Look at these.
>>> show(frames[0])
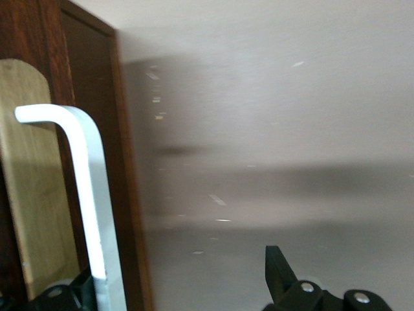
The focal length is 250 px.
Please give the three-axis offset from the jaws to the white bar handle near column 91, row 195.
4.1 centimeters to the left, 5.1 centimeters up and 5.0 centimeters back.

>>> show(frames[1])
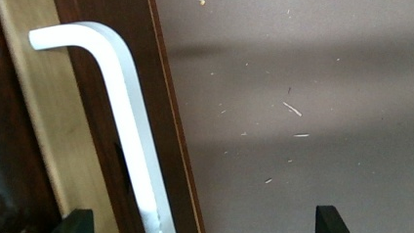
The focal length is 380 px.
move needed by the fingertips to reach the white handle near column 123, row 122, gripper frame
2.8 centimeters to the left, 4.8 centimeters up and 2.3 centimeters back.

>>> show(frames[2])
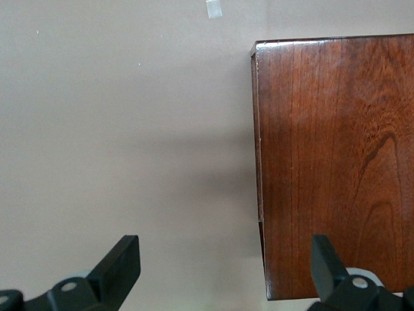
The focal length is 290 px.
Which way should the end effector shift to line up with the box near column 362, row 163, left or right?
Right.

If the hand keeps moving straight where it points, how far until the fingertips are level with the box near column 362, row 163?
19.5 centimeters.

